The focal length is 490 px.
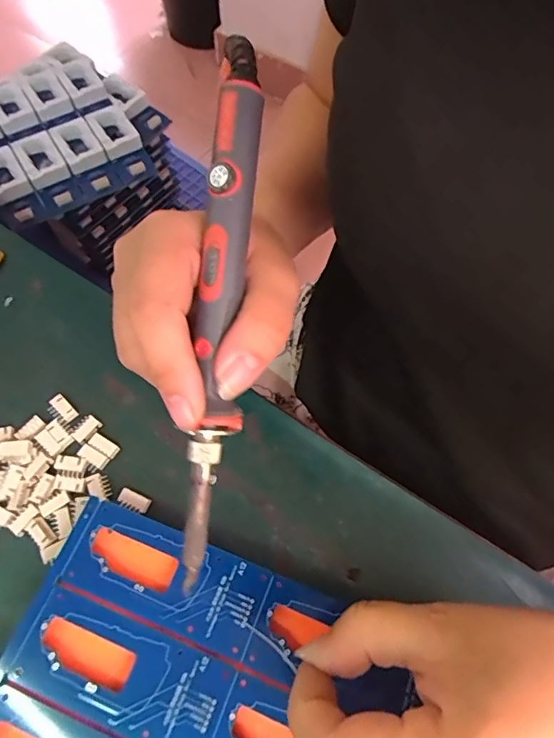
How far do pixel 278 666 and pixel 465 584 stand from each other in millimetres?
102

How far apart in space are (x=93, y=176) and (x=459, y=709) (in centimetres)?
54.6

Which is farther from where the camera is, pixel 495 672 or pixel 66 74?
pixel 66 74

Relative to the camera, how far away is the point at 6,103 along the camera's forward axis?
54.9 cm

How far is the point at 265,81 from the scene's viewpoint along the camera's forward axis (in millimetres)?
1442

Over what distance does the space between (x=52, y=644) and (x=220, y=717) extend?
0.256ft

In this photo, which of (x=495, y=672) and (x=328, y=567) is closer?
(x=495, y=672)

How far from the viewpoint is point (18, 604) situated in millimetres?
233

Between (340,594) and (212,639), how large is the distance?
6.7cm

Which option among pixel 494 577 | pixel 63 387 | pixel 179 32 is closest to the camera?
pixel 494 577

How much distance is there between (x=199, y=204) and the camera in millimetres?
745

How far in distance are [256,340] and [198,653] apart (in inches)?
5.41

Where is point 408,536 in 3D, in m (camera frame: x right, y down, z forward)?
(0.068, 0.088, 0.254)

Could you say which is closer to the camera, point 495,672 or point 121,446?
point 495,672

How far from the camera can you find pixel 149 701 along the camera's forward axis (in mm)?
200

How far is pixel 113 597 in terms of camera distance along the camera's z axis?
0.705 feet

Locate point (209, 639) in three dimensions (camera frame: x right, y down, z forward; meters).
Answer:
(-0.029, 0.117, 0.209)

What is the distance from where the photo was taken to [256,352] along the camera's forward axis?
0.593ft

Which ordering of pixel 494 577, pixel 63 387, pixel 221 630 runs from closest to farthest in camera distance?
pixel 221 630, pixel 494 577, pixel 63 387

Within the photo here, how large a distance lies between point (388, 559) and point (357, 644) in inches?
3.29

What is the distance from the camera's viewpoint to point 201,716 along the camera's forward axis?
0.645 feet

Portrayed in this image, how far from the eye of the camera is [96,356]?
0.948 feet

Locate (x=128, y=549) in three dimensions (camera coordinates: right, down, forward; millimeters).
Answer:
(-69, 84, 225)
